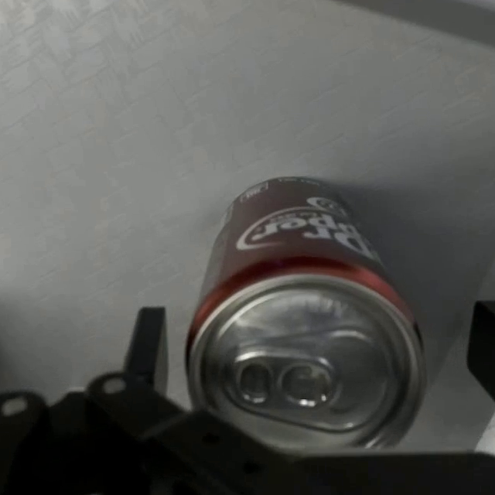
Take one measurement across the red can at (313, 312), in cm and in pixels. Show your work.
Real size ≈ 4.9 cm
Endpoints: (195, 312), (411, 312)
Size in pixels = 411 − 195 = 216 px
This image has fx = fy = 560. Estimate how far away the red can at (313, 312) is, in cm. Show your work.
Distance = focal length × real size / size in pixels = 560 × 4.9 / 216 = 12.7 cm
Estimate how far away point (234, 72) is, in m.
0.207
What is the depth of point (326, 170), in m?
0.216
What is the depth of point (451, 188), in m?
0.215
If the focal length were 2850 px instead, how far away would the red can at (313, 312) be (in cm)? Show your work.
Distance = focal length × real size / size in pixels = 2850 × 4.9 / 216 = 64.7 cm
